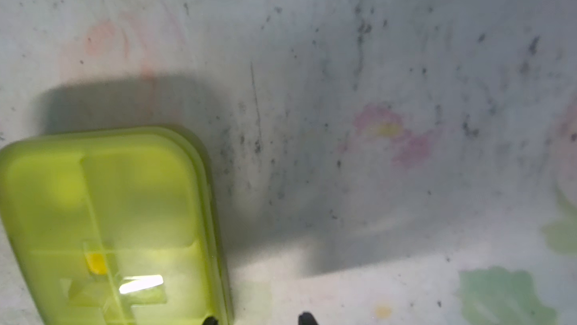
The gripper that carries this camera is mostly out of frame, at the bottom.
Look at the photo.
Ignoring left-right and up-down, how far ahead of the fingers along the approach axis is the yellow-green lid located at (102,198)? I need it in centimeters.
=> 1.1
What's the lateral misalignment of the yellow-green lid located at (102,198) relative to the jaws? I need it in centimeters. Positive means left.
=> 5.0
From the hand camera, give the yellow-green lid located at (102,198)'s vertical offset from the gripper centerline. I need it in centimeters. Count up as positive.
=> 4.1
